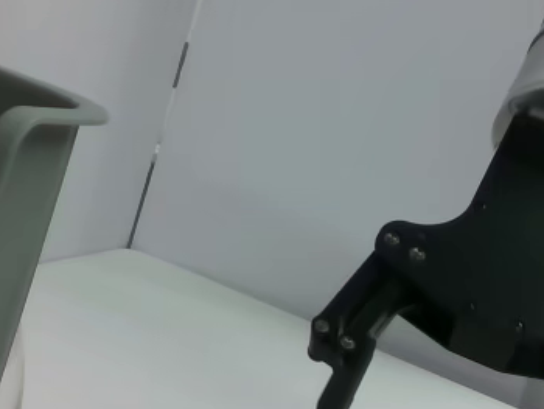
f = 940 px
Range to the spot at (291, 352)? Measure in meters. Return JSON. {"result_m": 0.743}
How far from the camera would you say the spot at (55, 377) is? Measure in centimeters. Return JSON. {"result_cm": 55.5}
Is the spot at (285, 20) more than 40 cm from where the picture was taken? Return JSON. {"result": true}
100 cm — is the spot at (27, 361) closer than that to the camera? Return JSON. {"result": true}
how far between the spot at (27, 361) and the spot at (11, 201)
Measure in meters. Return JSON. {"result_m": 0.341}
